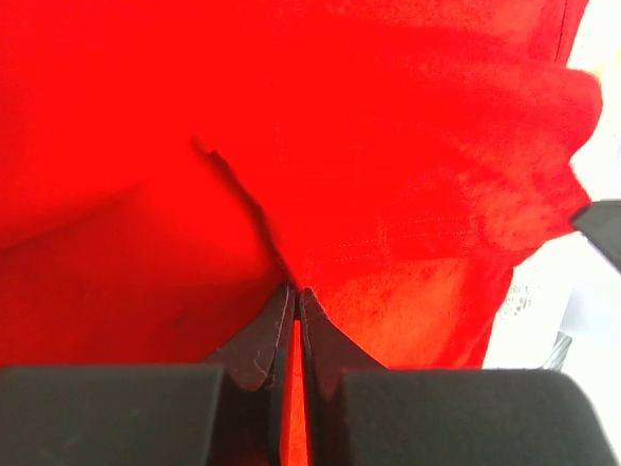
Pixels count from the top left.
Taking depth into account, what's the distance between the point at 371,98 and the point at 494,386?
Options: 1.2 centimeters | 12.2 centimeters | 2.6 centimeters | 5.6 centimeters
12.2 centimeters
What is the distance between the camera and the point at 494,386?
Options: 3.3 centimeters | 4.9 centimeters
3.3 centimeters
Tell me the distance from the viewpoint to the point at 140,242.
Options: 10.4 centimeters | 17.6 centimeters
10.4 centimeters
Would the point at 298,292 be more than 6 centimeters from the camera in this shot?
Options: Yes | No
Yes
